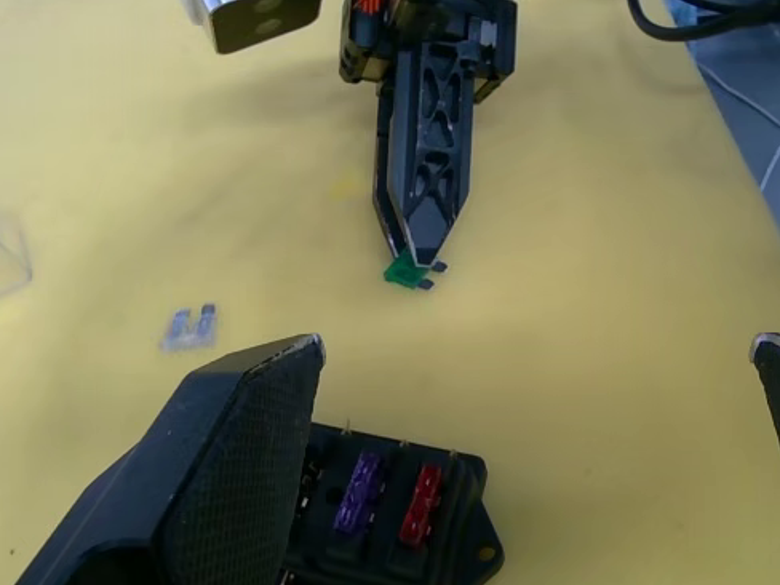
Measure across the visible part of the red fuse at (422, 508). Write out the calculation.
True span ≈ 1.9 cm
Edges: (410, 545), (436, 466)
Span in pixels = √((436 − 410)² + (545 − 466)²) = 83 px
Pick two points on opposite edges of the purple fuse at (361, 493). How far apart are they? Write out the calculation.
True span ≈ 1.9 cm
Edges: (346, 533), (376, 455)
Span in pixels = √((376 − 346)² + (533 − 455)²) = 84 px
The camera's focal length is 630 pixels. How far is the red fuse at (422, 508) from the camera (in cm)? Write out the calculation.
Depth = focal length × true span ÷ span in pixels = 630 × 1.9 ÷ 83 = 14.4 cm
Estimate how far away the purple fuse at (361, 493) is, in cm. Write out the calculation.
Depth = focal length × true span ÷ span in pixels = 630 × 1.9 ÷ 84 = 14.2 cm
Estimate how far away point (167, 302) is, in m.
0.227
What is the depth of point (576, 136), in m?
0.267
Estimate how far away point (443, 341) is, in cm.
21.1
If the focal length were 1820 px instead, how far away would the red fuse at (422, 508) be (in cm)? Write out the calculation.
Depth = focal length × true span ÷ span in pixels = 1820 × 1.9 ÷ 83 = 41.7 cm
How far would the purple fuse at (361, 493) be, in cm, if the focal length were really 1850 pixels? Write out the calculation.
Depth = focal length × true span ÷ span in pixels = 1850 × 1.9 ÷ 84 = 41.8 cm
